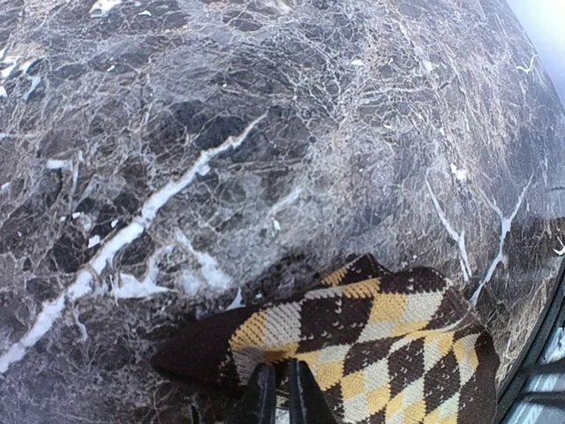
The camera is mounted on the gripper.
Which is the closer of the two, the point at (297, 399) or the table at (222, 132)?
point at (297, 399)

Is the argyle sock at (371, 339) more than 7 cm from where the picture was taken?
Yes.

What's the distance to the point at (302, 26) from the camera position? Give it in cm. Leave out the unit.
14.2

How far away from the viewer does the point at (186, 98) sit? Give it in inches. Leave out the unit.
4.5

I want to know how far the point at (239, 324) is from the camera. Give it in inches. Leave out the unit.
3.6

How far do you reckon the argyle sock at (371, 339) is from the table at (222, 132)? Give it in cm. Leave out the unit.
10.4

